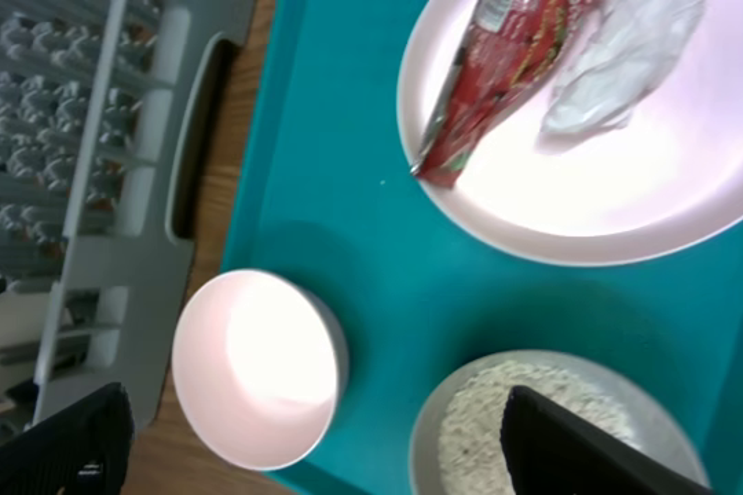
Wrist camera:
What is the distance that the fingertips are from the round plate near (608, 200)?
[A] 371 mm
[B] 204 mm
[B]
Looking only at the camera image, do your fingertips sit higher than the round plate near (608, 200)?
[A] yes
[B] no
[B]
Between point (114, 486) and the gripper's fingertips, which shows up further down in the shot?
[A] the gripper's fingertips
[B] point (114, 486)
[B]
